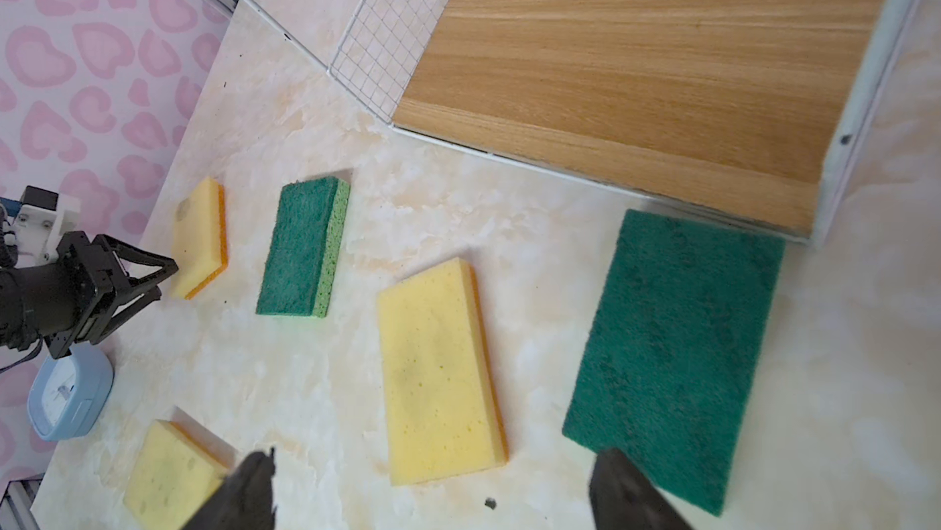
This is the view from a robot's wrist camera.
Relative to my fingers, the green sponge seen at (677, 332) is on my right.
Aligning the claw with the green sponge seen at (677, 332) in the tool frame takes 117 millimetres right and 51 millimetres down.
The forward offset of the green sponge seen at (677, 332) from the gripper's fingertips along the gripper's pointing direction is 102 millimetres.
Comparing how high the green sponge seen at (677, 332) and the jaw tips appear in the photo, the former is higher.
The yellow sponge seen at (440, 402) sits 178 millimetres from the gripper's fingertips.
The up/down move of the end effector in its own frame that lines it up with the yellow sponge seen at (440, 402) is 122 millimetres down.
